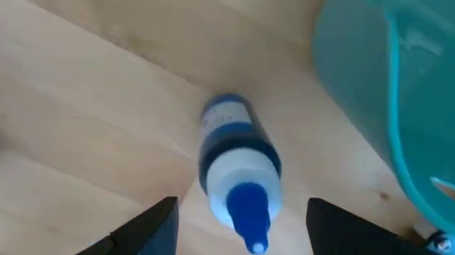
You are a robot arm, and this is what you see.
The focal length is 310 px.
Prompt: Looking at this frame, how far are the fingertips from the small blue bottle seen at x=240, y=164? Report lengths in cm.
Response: That's about 1.8 centimeters.

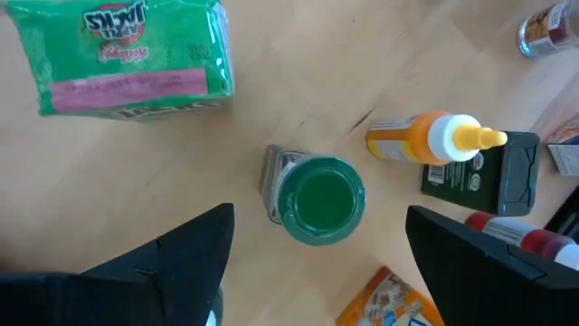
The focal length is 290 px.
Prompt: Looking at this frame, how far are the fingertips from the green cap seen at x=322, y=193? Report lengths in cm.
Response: That's about 2.7 centimeters.

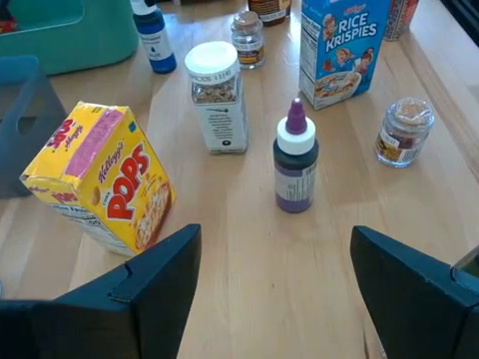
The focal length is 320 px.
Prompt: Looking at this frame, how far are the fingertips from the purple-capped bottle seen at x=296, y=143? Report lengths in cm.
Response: That's about 13.1 centimeters.

